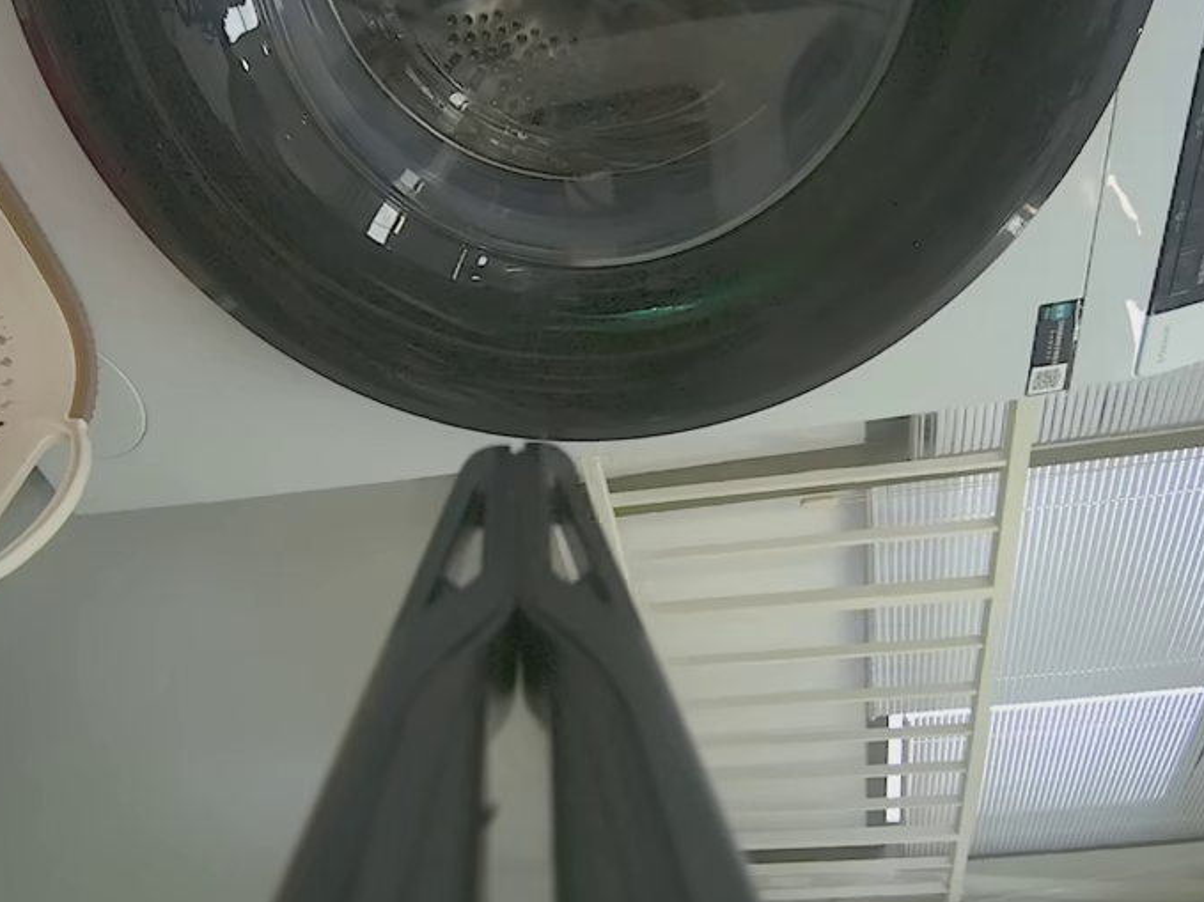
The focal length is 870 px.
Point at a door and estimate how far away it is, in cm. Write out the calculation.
Position in the image: (153, 142)
Edges: (41, 69), (1121, 69)
Size in the image = 1121 − 41 = 1080 px
Actual size ≈ 47.3 cm
Distance from the camera = focal length × actual size / size in the image = 870 × 47.3 / 1080 = 38.1 cm
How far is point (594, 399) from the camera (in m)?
0.47
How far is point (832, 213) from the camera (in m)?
0.42
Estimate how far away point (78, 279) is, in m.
0.51
